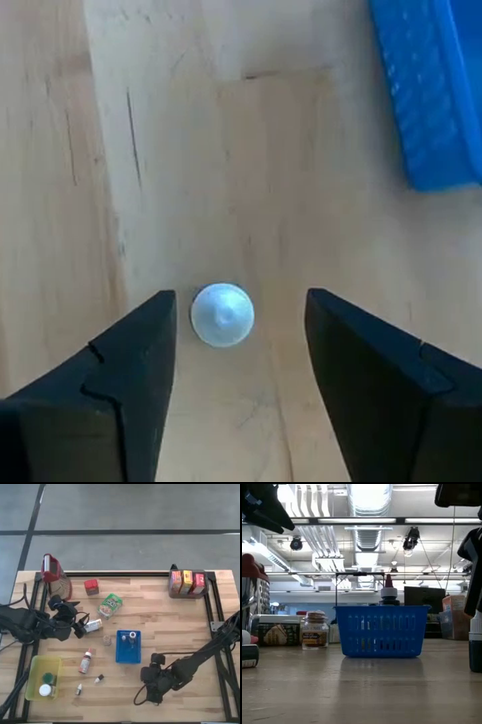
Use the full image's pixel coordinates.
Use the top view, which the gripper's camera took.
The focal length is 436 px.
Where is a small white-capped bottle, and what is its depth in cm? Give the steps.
Pixel: (221, 315)
Opposite edges: (222, 282), (222, 347)
Size in the image = 347 - 282 = 65 px
Real size ≈ 1.8 cm
Distance = focal length · real size / size in the image = 436 · 1.8 / 65 = 12.1 cm
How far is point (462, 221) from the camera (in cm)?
16.0
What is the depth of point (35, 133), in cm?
16.1
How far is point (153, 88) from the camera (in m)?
0.165
